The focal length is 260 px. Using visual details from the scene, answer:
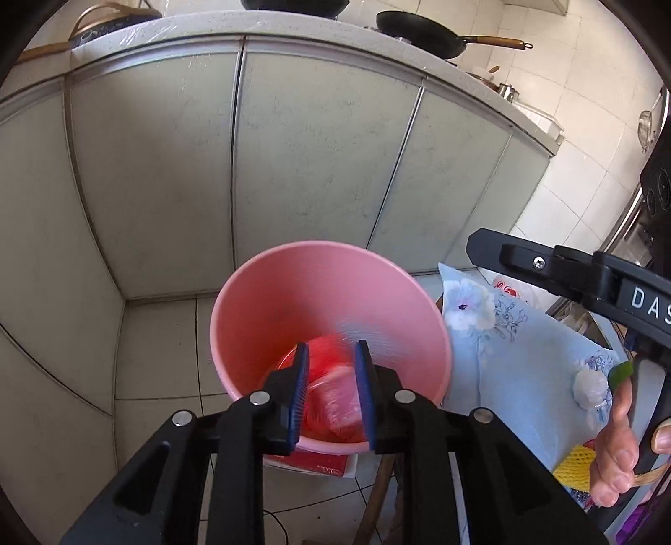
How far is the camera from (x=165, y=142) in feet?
1.220

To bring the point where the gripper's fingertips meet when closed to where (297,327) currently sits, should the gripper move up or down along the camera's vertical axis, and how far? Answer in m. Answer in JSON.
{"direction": "down", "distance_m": 0.027}

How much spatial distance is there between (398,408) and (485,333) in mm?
237

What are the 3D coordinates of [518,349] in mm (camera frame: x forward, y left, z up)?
(256, -229, -82)

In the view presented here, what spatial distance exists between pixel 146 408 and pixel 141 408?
0.062 ft

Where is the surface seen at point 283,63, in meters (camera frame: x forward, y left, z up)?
(0.340, 0.093, 0.404)

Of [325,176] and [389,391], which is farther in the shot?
[325,176]

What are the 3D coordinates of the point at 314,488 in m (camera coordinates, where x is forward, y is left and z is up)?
(0.457, 0.045, -0.466)

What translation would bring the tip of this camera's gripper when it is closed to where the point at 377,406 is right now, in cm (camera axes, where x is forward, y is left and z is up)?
(-5.4, -1.4, -0.5)

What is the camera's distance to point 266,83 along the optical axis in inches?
14.27

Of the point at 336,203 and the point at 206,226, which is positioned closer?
the point at 206,226

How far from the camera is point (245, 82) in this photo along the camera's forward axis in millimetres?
347

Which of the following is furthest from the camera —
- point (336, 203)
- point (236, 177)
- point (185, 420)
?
point (336, 203)

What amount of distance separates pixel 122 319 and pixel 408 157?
948mm

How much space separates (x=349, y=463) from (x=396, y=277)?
0.979 feet

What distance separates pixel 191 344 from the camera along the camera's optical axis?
0.637 metres

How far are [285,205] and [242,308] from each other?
1.328 feet

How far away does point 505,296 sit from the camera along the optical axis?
0.984 feet

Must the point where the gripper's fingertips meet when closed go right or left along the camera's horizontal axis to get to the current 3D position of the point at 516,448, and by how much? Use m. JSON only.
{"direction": "right", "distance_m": 0.052}

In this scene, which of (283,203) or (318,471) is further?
(283,203)

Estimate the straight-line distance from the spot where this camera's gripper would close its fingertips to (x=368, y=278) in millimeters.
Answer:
187

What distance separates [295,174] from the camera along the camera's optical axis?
536mm

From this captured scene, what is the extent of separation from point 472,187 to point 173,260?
3.012 feet

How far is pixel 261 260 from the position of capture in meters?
0.256

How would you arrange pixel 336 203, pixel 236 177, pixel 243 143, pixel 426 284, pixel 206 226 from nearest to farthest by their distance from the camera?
pixel 243 143, pixel 236 177, pixel 206 226, pixel 336 203, pixel 426 284

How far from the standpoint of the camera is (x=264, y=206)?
0.574m

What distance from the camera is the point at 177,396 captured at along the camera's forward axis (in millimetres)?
531
